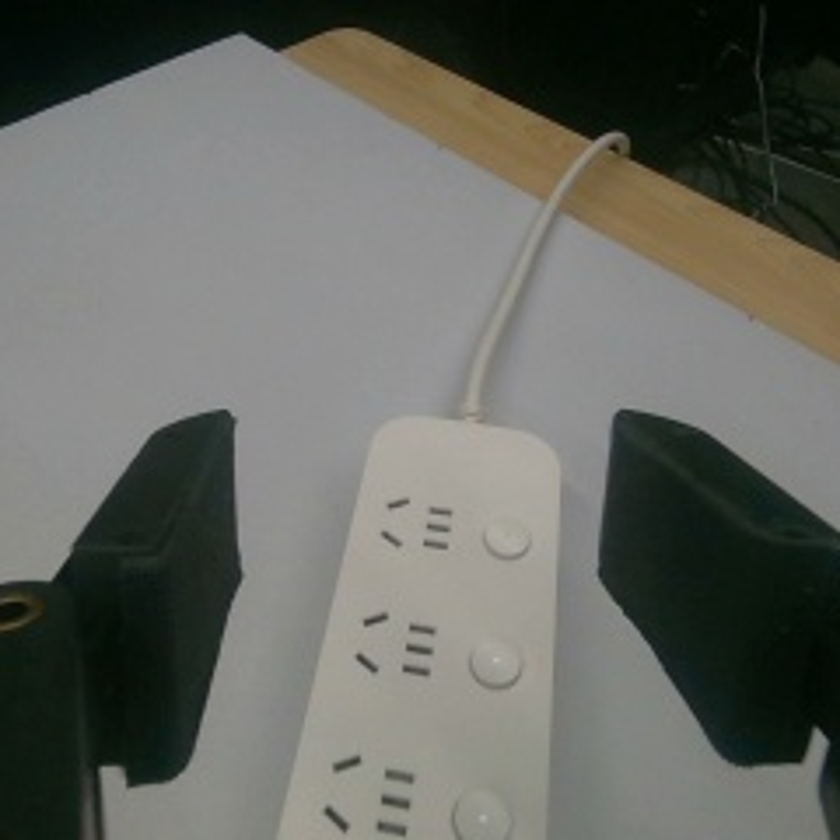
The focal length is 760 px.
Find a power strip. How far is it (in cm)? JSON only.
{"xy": [425, 747], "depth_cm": 20.4}
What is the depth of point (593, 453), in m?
0.308
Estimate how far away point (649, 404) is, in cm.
32.4
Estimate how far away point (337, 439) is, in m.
0.313
